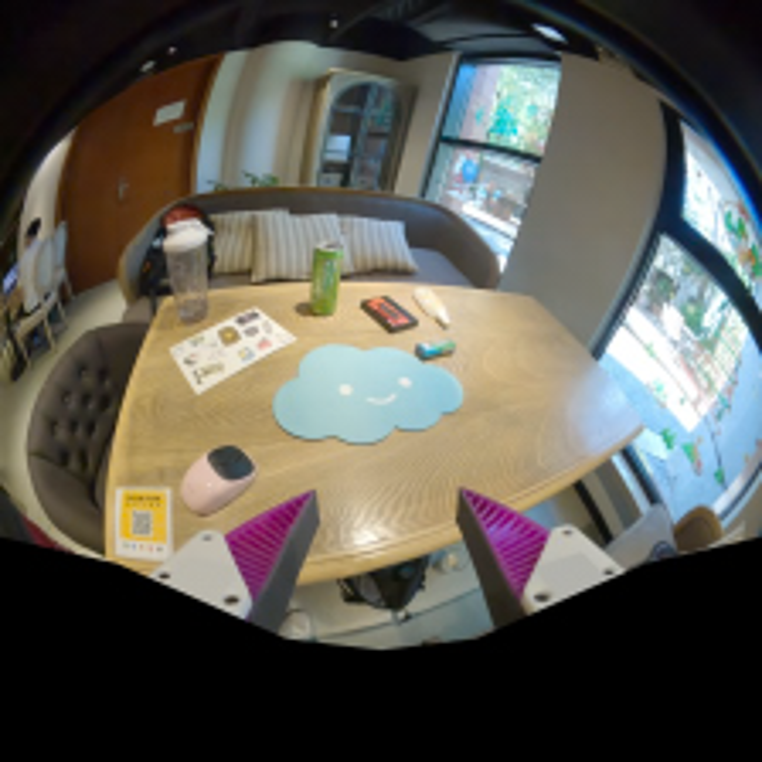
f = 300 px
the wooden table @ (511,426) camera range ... 48 cm.
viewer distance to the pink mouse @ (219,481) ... 29 cm.
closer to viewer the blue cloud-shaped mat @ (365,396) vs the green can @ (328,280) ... The blue cloud-shaped mat.
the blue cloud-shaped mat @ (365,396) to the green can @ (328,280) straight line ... 25 cm.
